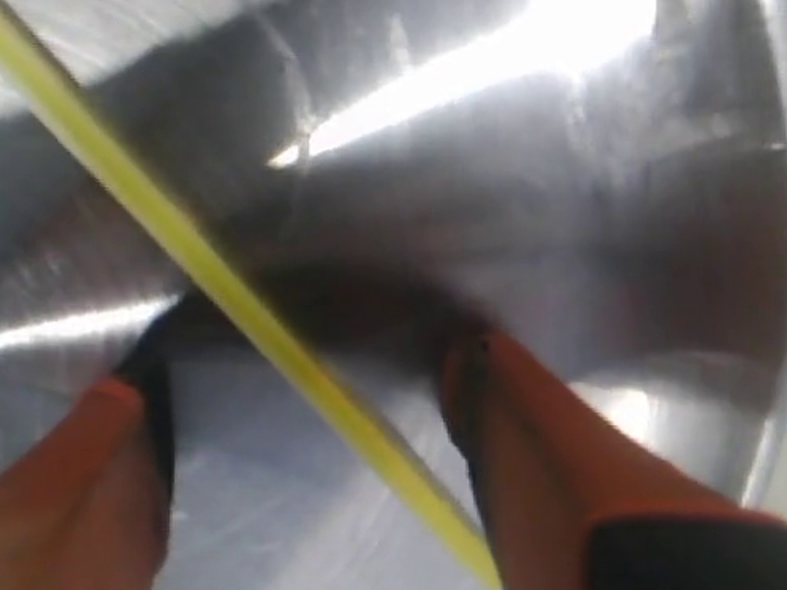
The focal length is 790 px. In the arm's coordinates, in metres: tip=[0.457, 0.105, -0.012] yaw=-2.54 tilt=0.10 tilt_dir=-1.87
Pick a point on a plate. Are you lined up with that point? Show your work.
Plate: pixel (571, 85)
Going straight down, the gripper lands at: (320, 407)
Error right in the image ≈ 0.035 m
Error up in the image ≈ 0.050 m
Image right, in the arm's axes = (cos(yaw), sin(yaw)) = (cos(-2.54), sin(-2.54)) = (-0.824, -0.566)
Image up, in the arm's axes = (-sin(yaw), cos(yaw)) = (0.566, -0.824)
Move = error right · image right + error up · image up = 0.035 · (-0.824, -0.566) + 0.050 · (0.566, -0.824) = (-0.001, -0.061) m
Target = tip + move = (0.457, 0.105) + (-0.001, -0.061) = (0.456, 0.044) m
Length of the move = √((-0.001)² + (-0.061)²) = 0.061 m
Lined up (within 0.02 m)? 0.061 ≥ 0.02, so no
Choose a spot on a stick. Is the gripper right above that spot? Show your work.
Stick: pixel (90, 133)
Going straight down, the gripper lands at: (320, 407)
Error right in the image ≈ -0.033 m
Error up in the image ≈ 0.042 m
Image right, in the arm's axes = (cos(yaw), sin(yaw)) = (cos(-2.54), sin(-2.54)) = (-0.824, -0.566)
Image up, in the arm's axes = (-sin(yaw), cos(yaw)) = (0.566, -0.824)
Move = error right · image right + error up · image up = -0.033 · (-0.824, -0.566) + 0.042 · (0.566, -0.824) = (0.051, -0.016) m
Target = tip + move = (0.457, 0.105) + (0.051, -0.016) = (0.508, 0.089) m
Length of the move = √(0.051² + (-0.016)²) = 0.053 m
Lined up (within 0.02 m)? 0.053 ≥ 0.02, so no
